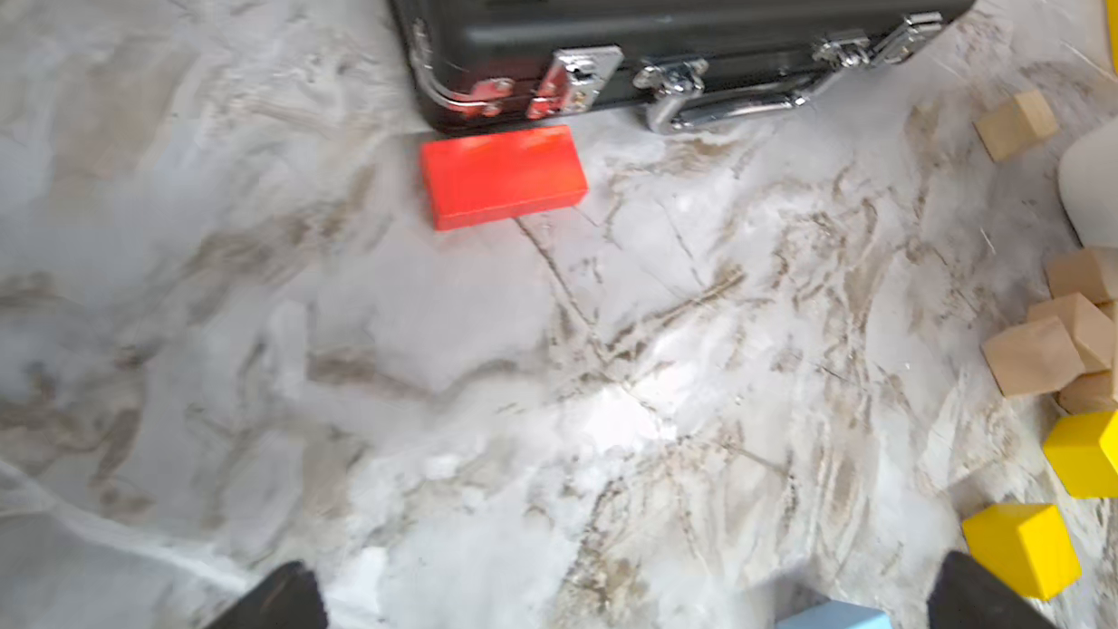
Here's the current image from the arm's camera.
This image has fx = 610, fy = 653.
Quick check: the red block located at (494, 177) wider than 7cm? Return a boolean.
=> False
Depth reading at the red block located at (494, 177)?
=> 23.3cm
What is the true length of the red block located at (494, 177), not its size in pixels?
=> 6.0cm
